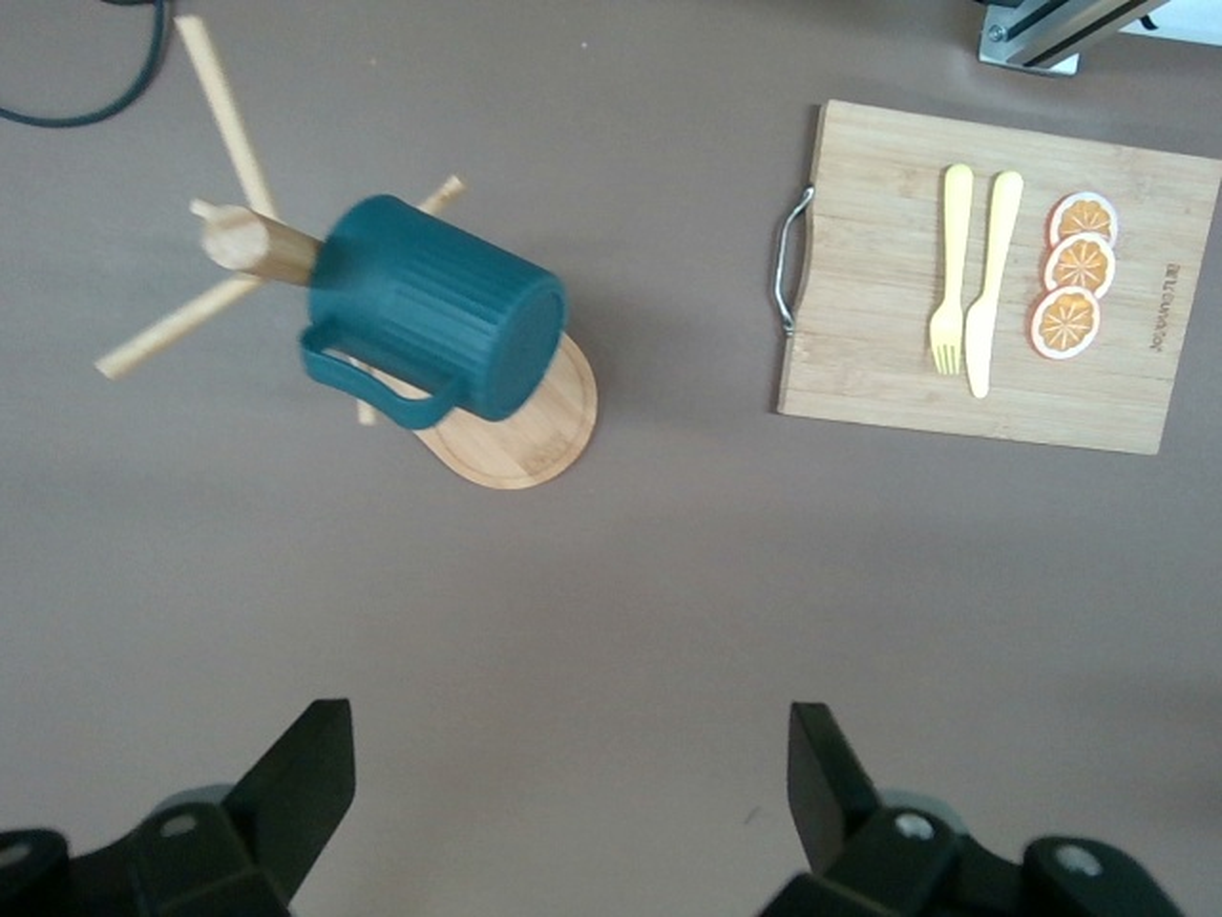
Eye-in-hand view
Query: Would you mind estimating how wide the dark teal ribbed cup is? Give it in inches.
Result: 4.5 in
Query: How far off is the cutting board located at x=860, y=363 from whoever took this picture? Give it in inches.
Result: 23.2 in
